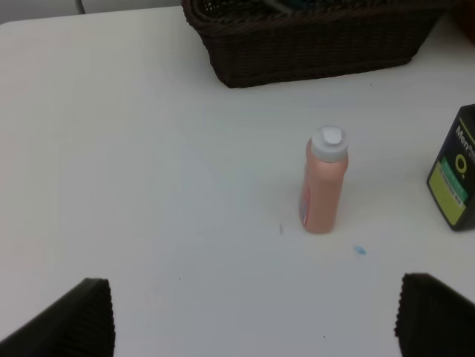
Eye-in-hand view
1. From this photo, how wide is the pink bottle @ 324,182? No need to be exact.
approximately 3 centimeters
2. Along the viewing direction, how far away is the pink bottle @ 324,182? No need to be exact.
approximately 36 centimeters
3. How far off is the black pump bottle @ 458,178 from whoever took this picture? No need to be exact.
approximately 39 centimeters
